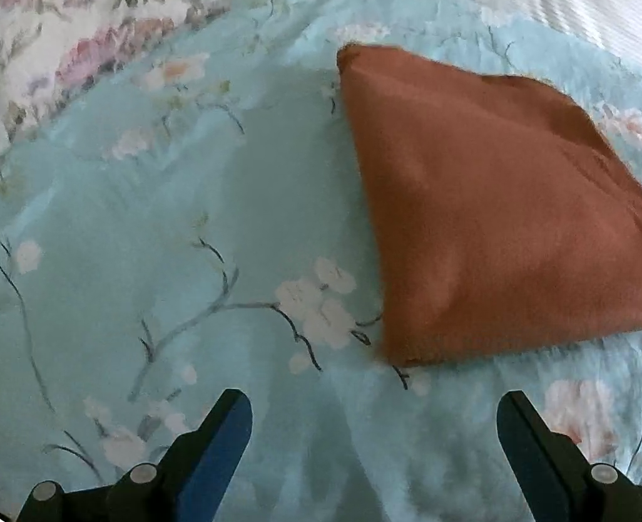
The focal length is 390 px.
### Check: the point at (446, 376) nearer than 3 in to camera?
No.

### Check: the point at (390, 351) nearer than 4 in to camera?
No.

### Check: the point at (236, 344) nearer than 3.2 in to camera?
No.

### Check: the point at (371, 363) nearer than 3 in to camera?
No.

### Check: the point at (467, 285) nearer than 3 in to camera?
No.

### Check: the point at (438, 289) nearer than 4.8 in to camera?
No.

